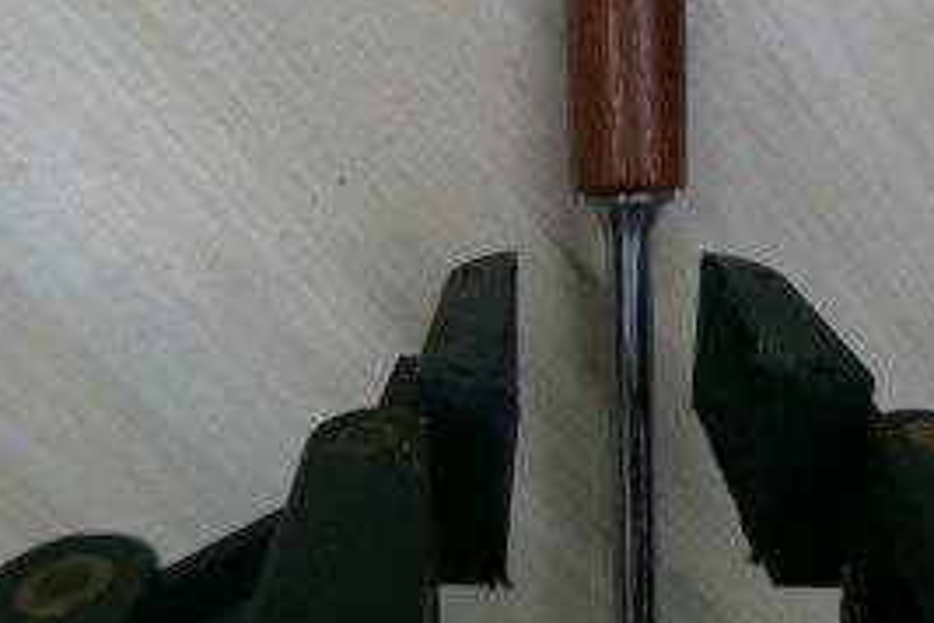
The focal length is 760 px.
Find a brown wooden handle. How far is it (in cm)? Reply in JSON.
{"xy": [624, 71], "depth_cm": 10.6}
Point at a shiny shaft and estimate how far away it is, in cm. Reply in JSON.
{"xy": [631, 208], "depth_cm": 9.4}
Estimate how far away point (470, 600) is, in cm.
12.9
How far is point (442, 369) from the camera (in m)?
0.07
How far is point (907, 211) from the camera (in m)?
0.13
